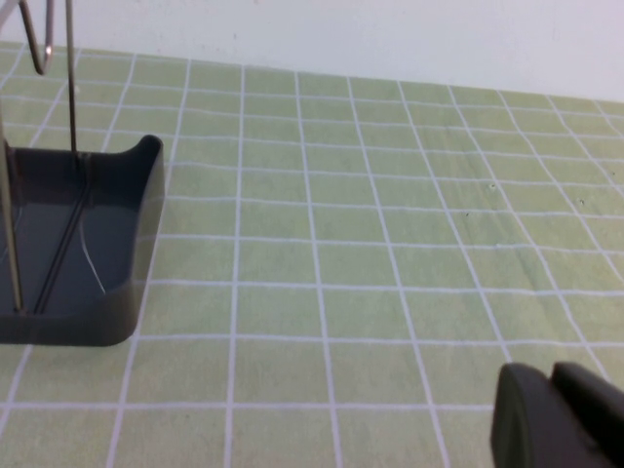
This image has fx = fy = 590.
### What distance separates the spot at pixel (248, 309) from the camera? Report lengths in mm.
~361 millimetres.

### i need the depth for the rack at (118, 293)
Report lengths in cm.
~32.7 centimetres.

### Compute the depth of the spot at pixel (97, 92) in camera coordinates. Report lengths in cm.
~53.6 centimetres.

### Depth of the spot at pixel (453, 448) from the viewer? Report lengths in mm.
~319 millimetres.

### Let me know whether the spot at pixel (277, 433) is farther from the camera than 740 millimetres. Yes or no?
No.

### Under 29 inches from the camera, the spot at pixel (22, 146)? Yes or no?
Yes.

